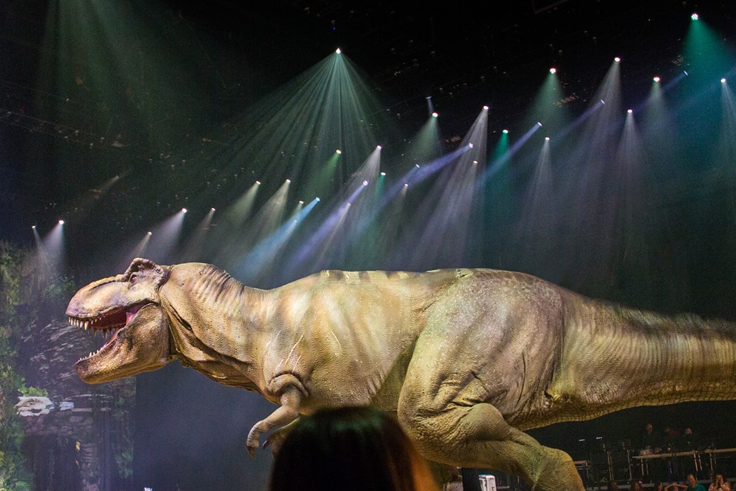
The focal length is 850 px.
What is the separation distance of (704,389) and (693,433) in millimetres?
9127

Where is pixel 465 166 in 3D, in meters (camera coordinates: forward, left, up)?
(14.99, -1.61, 1.31)

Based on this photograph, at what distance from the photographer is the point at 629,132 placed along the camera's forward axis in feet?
45.6

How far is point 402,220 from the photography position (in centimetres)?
1608

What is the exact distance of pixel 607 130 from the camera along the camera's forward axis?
45.7ft

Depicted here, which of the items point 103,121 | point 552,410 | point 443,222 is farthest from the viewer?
point 443,222

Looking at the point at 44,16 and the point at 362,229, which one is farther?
the point at 362,229

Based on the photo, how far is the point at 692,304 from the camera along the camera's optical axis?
14.0m

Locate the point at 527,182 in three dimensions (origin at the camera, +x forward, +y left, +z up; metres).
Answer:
(15.25, -2.67, 1.06)

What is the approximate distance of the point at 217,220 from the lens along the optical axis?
16.9m

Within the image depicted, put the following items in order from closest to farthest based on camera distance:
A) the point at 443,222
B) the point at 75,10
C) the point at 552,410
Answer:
the point at 552,410
the point at 75,10
the point at 443,222

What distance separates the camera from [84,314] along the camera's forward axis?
532cm

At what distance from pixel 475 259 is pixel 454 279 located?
10.8m

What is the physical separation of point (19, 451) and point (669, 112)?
40.7 ft

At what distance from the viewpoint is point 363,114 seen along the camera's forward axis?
45.4 feet

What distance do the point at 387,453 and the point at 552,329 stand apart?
4.10 meters

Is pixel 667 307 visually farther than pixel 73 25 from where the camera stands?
Yes

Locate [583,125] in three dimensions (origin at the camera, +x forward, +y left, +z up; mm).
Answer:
(14095, -3301, 1837)

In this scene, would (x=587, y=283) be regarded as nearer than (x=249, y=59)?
No

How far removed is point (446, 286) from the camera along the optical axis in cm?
501

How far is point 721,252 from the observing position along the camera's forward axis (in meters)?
13.8

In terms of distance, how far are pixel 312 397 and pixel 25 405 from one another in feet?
40.9

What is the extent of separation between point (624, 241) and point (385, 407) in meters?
10.2
